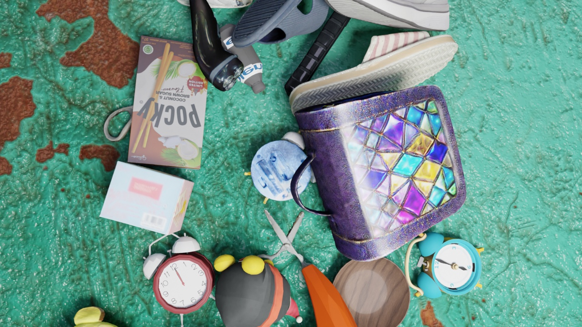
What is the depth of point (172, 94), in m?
0.606
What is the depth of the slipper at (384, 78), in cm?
62.4
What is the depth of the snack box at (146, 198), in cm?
58.6
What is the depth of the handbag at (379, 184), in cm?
57.4
